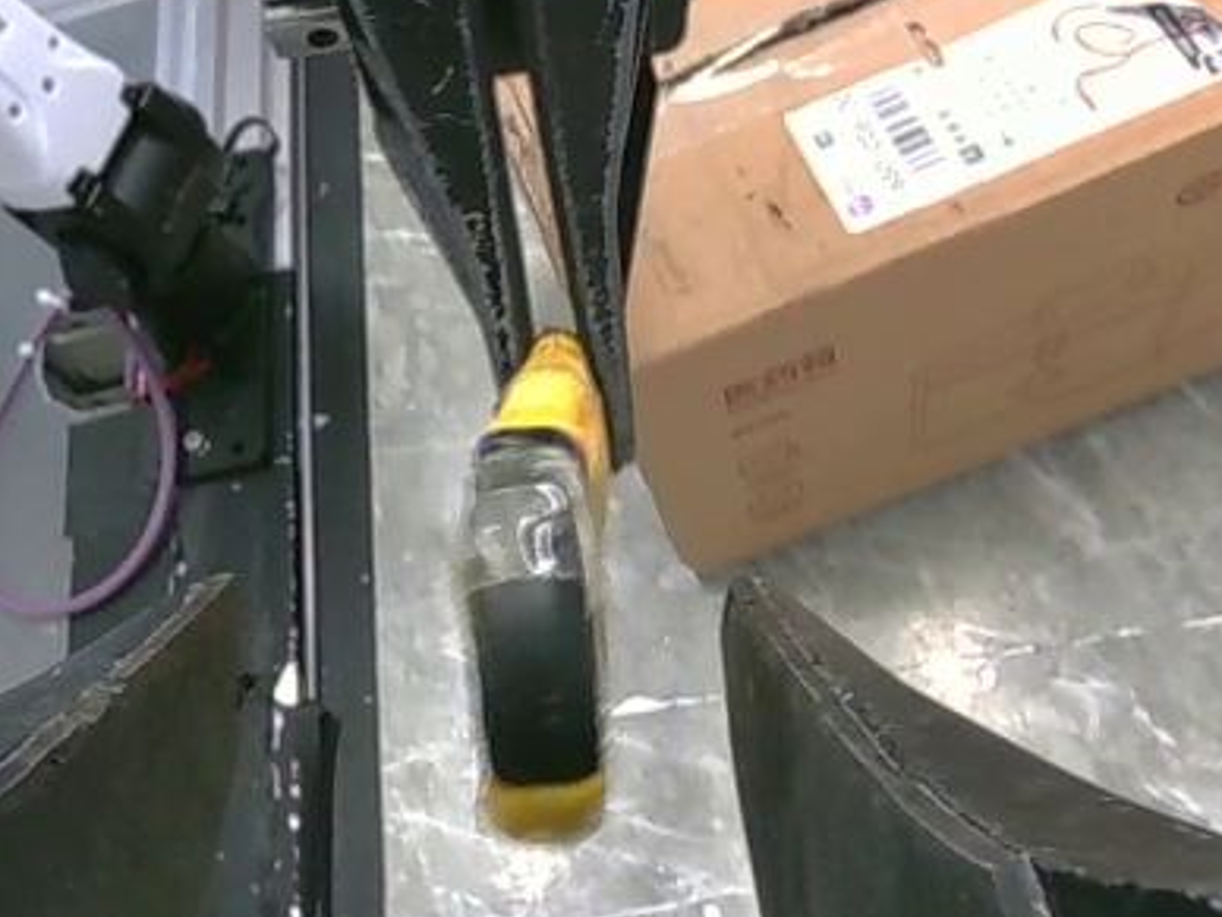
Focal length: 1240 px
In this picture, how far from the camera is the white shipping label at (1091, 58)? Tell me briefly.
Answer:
Approximately 14.7 inches.
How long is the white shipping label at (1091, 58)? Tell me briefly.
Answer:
About 4.9 inches.
